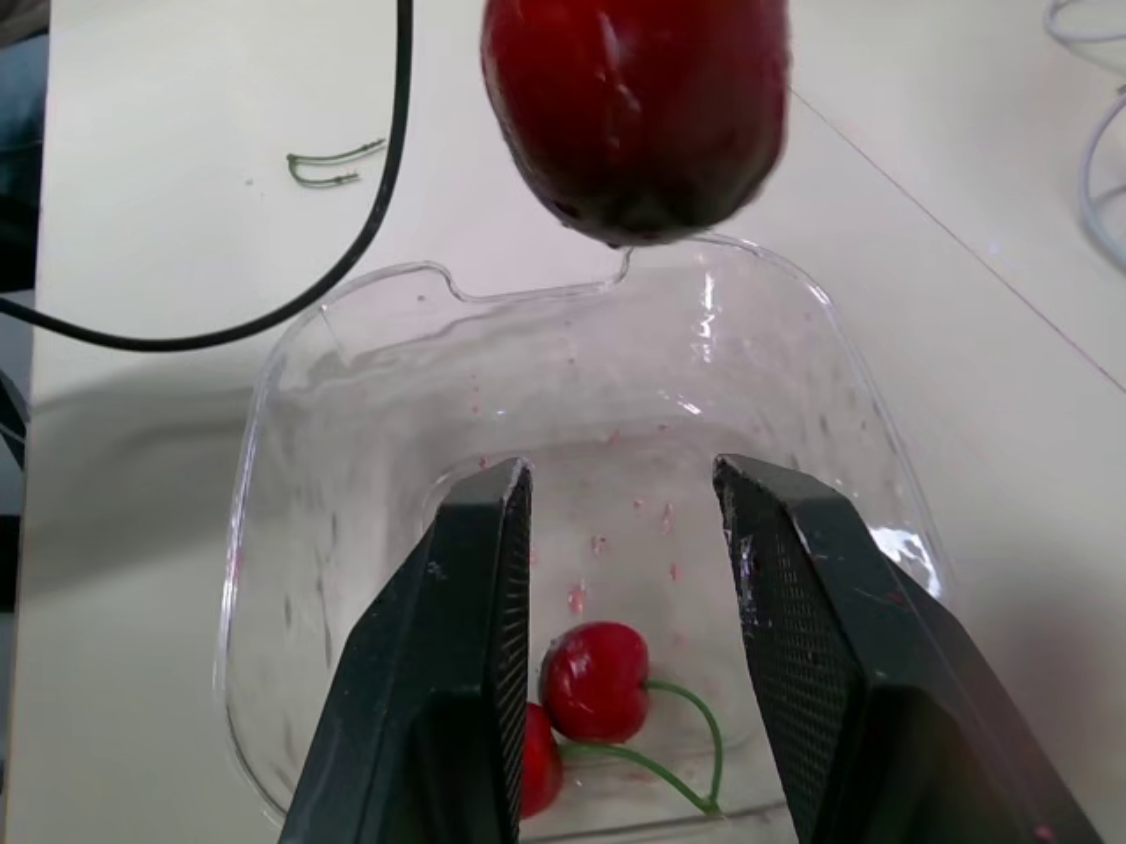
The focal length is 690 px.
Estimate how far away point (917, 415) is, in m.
0.251
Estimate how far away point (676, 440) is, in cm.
24.9
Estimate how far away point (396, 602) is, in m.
0.067
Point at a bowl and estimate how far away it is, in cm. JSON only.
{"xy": [352, 509], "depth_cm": 24.5}
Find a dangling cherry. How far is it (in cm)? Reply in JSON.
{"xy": [634, 108], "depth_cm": 5.8}
